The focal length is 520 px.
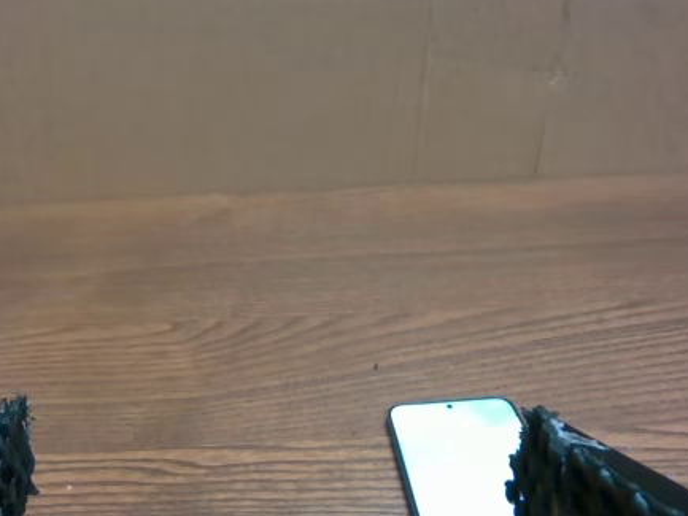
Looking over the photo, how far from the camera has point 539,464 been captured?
0.314ft

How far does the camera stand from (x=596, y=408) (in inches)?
13.08

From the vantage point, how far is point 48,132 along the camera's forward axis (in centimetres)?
55.0

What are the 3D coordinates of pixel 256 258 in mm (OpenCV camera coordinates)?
(-83, 0, 481)

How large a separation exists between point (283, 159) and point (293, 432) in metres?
0.37

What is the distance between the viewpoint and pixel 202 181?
603 mm

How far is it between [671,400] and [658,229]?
249 mm

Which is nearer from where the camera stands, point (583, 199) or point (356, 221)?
point (356, 221)

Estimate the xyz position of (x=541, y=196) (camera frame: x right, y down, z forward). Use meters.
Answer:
(0.215, -0.069, 0.603)

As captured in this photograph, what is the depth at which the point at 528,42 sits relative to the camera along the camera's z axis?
57.8 cm

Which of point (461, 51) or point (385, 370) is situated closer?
point (385, 370)

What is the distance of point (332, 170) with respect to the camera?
619 mm

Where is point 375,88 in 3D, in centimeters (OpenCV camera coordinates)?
(3.3, -18.8, 57.9)

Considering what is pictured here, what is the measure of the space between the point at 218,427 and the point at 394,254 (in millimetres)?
243

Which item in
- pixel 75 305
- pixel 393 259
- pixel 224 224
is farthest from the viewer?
pixel 224 224

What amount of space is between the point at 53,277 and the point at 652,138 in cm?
67.7

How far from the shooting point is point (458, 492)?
26.9 cm

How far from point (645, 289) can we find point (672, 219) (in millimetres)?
151

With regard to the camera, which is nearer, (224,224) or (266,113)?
(224,224)

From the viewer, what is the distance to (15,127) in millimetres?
542

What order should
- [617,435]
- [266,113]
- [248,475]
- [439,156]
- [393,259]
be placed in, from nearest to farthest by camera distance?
[248,475] → [617,435] → [393,259] → [266,113] → [439,156]

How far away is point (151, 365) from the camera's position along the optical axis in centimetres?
35.0

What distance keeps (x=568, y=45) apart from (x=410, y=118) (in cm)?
18.0
